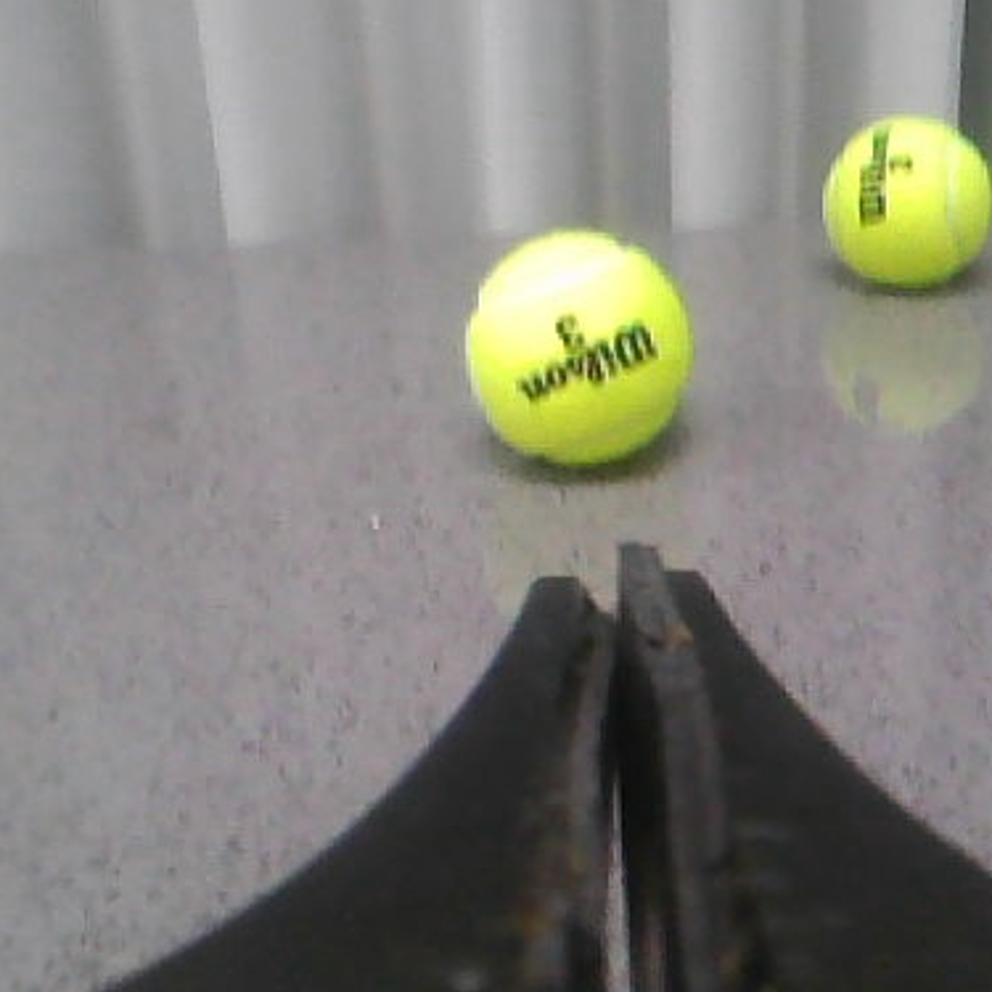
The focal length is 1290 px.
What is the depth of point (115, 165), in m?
0.673
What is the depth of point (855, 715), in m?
0.275
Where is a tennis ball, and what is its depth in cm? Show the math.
Location: (575, 329)
Endpoints: (542, 456), (615, 238)
Apparent size = √((615 - 542)² + (456 - 238)²) = 230 px
Real size ≈ 6.9 cm
Distance = focal length · real size / apparent size = 1290 · 6.9 / 230 = 38.7 cm
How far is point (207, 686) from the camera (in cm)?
29.7
